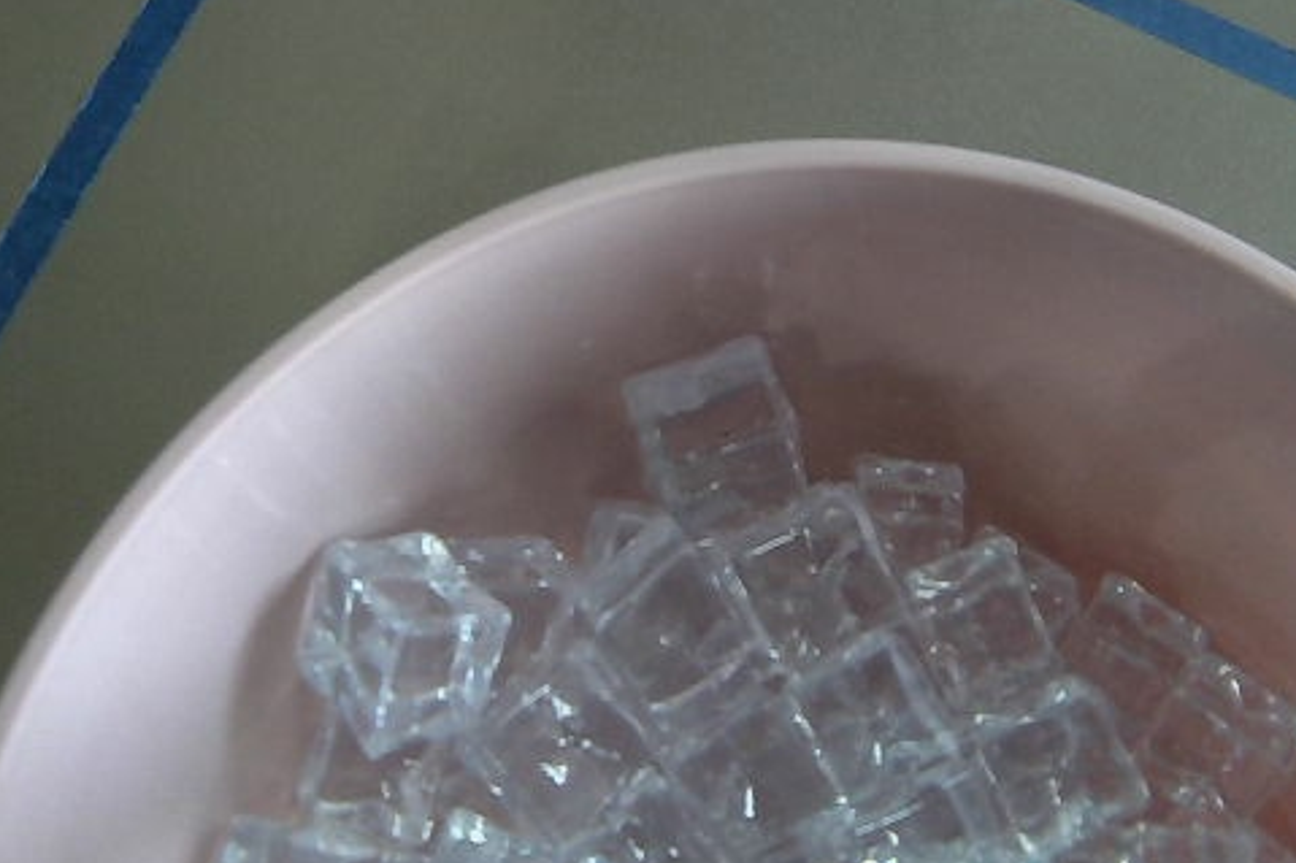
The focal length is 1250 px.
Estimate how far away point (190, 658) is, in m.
0.167
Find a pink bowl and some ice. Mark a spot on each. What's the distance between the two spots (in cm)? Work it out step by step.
Pink bowl: pixel (1159, 407), depth ≈ 18.0 cm
Ice: pixel (401, 637), depth ≈ 18.7 cm
Difference across the image ≈ 11.6 cm
Depth difference = 18.7 − 18.0 = 0.7 cm
Total distance = √(difference across the image² + depth difference²) = √(11.6² + 0.7²) = 11.6 cm
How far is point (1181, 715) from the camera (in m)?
0.198
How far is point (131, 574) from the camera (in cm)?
14.4
